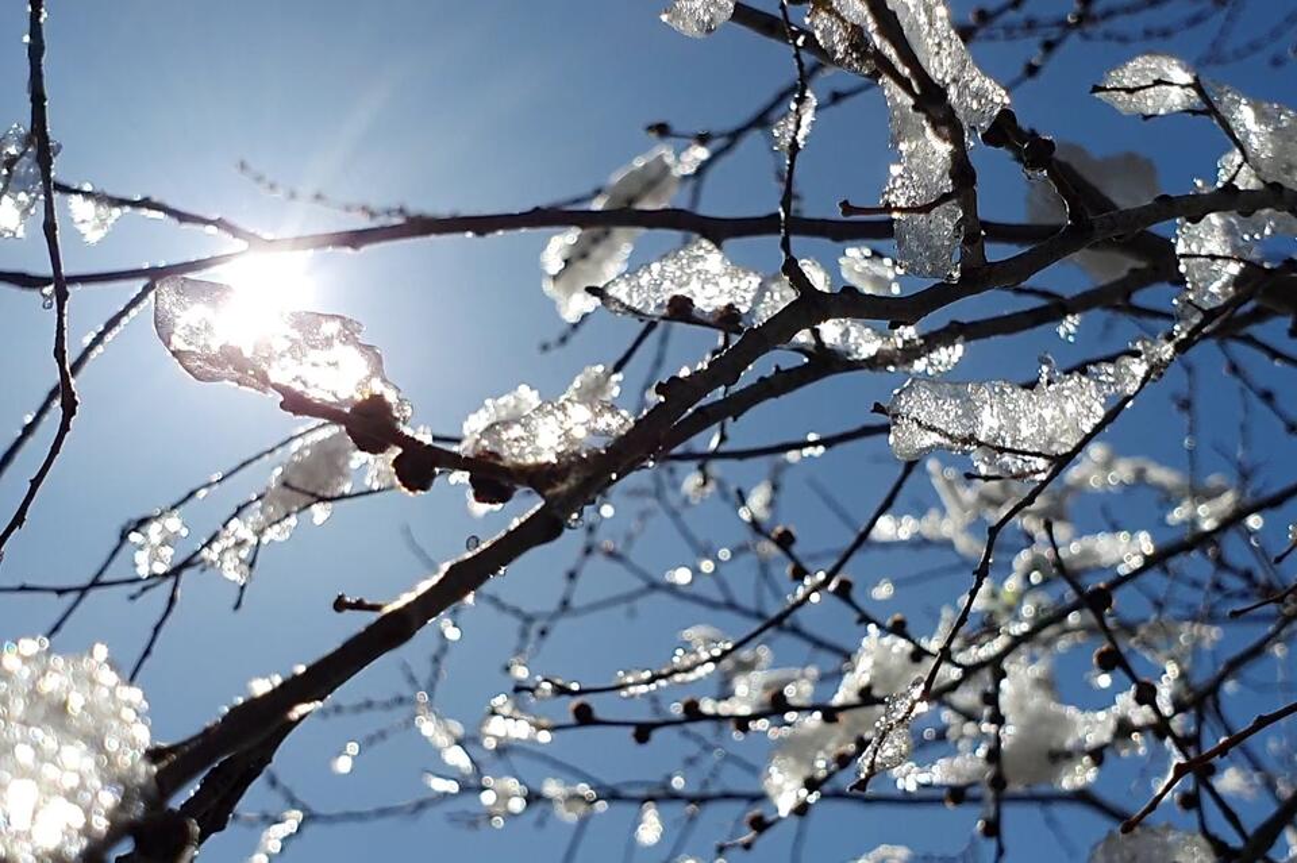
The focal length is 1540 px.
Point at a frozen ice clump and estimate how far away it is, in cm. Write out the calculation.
Location: (265, 343)
Endpoints: (154, 308), (395, 389)
Span in the image = √((395 − 154)² + (389 − 308)²) = 254 px
True span ≈ 5.6 cm
Depth = focal length × true span / span in the image = 1540 × 5.6 / 254 = 34.0 cm
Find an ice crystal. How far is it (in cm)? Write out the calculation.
Location: (1015, 413)
Endpoints: (891, 440), (1169, 359)
Span in the image = √((1169 − 891)² + (440 − 359)²) = 290 px
True span ≈ 7.4 cm
Depth = focal length × true span / span in the image = 1540 × 7.4 / 290 = 39.3 cm
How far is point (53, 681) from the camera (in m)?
0.274
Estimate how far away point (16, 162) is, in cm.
41.6
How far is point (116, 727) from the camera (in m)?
0.270
